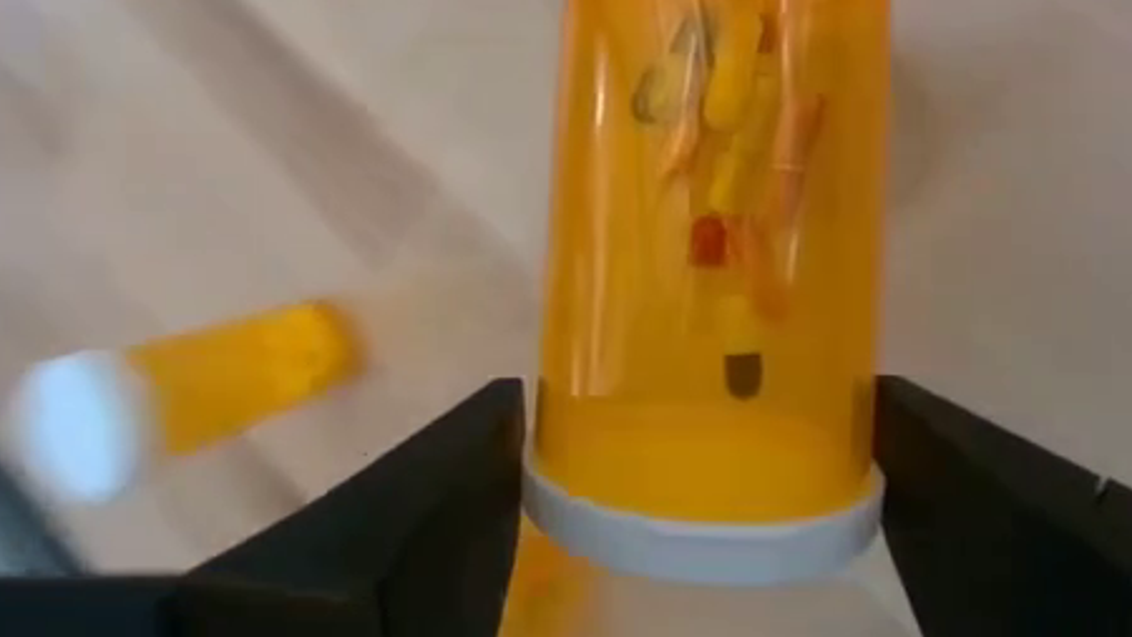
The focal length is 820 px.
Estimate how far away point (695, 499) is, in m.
0.085
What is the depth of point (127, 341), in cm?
22.9
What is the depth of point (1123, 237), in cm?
12.3
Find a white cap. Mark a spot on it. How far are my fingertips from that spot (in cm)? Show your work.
Where the fingertips would meet: pixel (690, 407), depth ≈ 10.9 cm
White cap: pixel (81, 414), depth ≈ 14.0 cm
Ahead = object depth − fingertip depth = 14.0 − 10.9 = 3.1 cm
Right of the fingertips ≈ -10.3 cm
Down from the fingertips ≈ 0.7 cm
Distance = √(ahead² + right² + down²) = √(3.1² + (-10.3)² + 0.7²) = 10.8 cm
